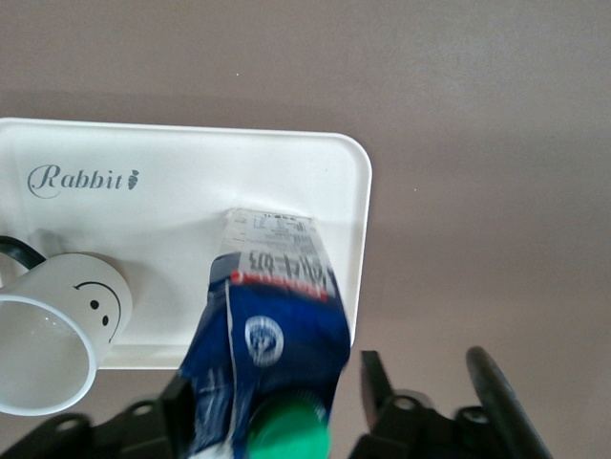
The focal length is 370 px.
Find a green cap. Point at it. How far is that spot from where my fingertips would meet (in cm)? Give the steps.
Where the fingertips would meet: at (283, 365), depth ≈ 16.4 cm
Green cap: at (289, 429), depth ≈ 13.7 cm
Forward = object depth − fingertip depth = 13.7 − 16.4 = -2.7 cm
Right of the fingertips ≈ 0.4 cm
Down from the fingertips ≈ 1.5 cm
Distance = √(forward² + right² + down²) = √((-2.7)² + 0.4² + 1.5²) = 3.1 cm
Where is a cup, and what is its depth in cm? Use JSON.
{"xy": [67, 310], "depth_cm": 24.2}
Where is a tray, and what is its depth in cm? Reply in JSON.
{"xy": [136, 195], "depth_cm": 30.3}
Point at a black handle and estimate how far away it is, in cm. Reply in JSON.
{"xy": [11, 246], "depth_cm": 29.0}
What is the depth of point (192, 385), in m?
0.136
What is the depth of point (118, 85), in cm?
28.1
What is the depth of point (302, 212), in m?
0.318
